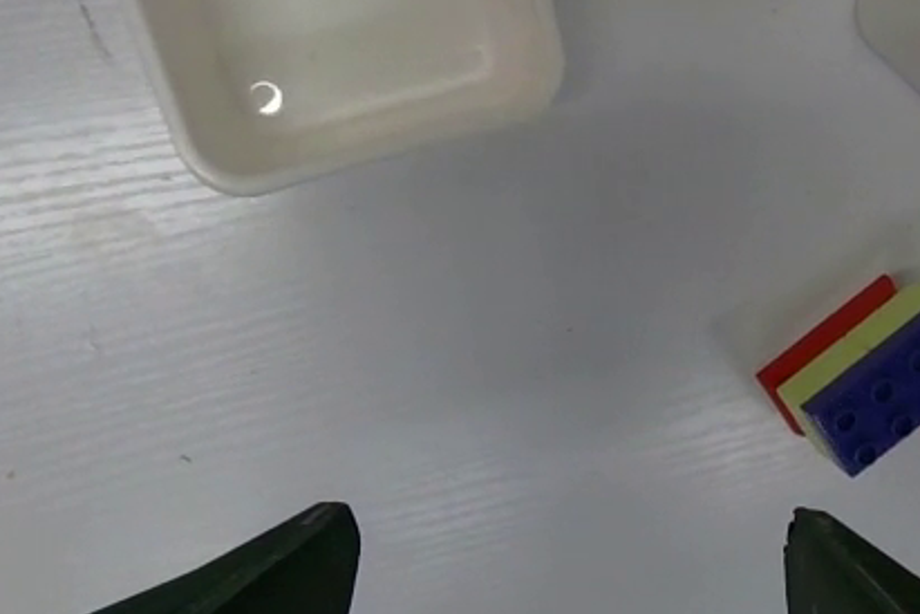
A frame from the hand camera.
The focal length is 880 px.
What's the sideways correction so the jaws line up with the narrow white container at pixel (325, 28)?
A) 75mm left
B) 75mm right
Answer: A
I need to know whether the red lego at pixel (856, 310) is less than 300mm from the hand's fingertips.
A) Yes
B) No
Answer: A
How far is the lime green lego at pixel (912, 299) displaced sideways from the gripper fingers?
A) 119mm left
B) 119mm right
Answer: B
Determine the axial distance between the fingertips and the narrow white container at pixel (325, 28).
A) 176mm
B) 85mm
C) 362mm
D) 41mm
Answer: A
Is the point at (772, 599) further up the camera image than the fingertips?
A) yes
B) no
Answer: B
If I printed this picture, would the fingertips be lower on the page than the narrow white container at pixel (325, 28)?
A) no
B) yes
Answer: B
